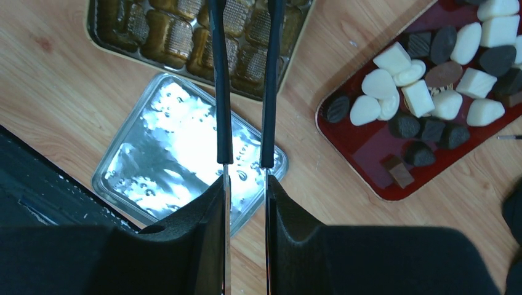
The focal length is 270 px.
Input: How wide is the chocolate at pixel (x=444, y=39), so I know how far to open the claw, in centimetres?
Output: 2.4 cm.
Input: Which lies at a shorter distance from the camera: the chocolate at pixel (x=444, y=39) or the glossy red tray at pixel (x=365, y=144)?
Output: The chocolate.
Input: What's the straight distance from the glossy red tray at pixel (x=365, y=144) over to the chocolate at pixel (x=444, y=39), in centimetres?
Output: 13.2 cm.
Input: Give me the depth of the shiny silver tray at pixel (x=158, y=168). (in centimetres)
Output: 32.6 cm.
